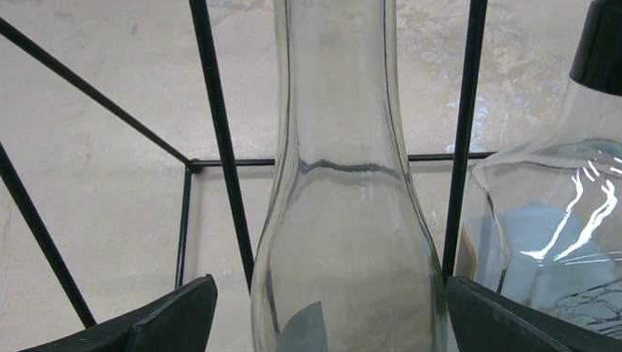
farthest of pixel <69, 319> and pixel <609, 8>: Pixel <69, 319>
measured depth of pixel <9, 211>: 13.1 inches
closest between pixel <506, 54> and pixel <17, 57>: Pixel <506, 54>
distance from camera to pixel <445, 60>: 12.7 inches
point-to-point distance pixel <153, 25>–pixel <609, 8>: 13.9 inches
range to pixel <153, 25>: 14.3 inches
